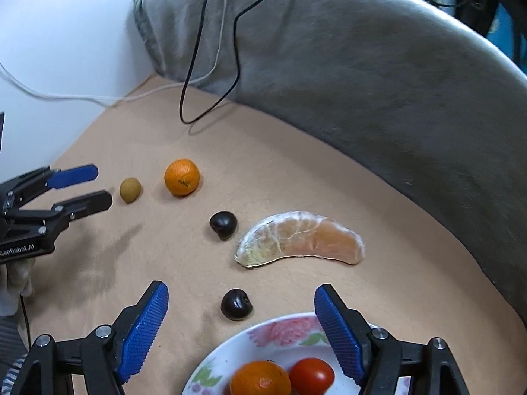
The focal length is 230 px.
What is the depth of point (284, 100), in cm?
23.5
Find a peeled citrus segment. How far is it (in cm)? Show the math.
Position in the image: (298, 233)
Edges: (298, 211), (300, 256)
Apparent span = √((300 - 298)² + (256 - 211)²) = 45 px
Actual span ≈ 3.8 cm
Distance = focal length × actual span / apparent span = 230 × 3.8 / 45 = 19.4 cm
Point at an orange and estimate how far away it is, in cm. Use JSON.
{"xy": [261, 386], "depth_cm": 11.7}
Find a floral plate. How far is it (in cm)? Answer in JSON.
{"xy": [284, 340], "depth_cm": 14.6}
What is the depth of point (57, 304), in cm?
19.2
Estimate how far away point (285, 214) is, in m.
0.183
